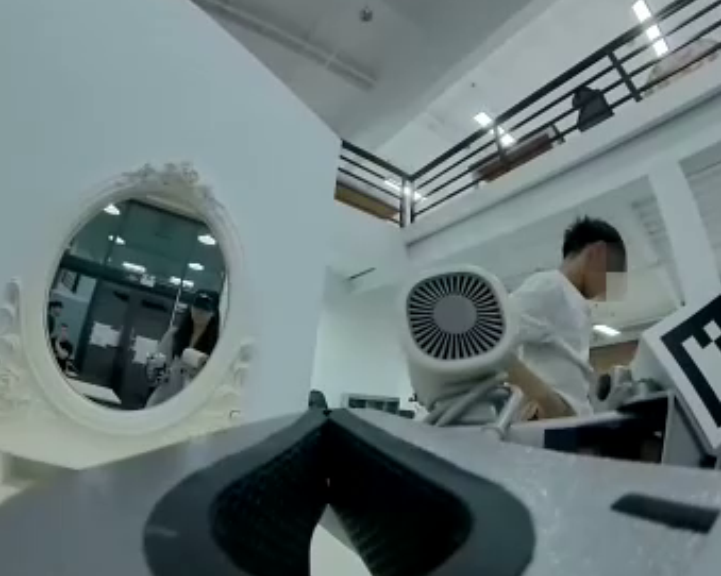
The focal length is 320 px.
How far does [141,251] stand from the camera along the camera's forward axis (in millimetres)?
740

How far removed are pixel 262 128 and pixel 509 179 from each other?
91.14 inches

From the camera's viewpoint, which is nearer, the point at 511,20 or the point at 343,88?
the point at 511,20

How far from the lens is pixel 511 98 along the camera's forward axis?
442.5 centimetres

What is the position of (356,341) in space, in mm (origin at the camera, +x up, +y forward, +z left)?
(-678, 4092, 49)

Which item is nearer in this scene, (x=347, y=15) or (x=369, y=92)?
(x=347, y=15)

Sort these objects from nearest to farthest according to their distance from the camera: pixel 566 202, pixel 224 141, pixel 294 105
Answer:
pixel 224 141
pixel 294 105
pixel 566 202

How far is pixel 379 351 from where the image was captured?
13.987ft

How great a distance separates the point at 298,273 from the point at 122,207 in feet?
1.78

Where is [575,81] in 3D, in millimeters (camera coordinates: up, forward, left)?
(2114, 2748, -2359)

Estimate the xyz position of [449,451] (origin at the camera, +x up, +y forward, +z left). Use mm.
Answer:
(-44, 83, -25)

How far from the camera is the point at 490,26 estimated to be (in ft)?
10.91

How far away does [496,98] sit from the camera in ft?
14.80

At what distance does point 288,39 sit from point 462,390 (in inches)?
209.15

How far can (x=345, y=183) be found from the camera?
3453 mm

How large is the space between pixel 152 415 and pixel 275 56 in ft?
17.21

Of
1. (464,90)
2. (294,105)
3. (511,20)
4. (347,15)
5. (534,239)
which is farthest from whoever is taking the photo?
(464,90)

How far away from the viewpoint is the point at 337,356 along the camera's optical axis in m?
3.89

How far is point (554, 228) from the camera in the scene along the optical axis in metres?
2.51

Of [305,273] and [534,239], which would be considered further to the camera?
[534,239]

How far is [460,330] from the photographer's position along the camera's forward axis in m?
0.17

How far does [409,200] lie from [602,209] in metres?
2.13

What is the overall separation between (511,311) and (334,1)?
16.298 ft
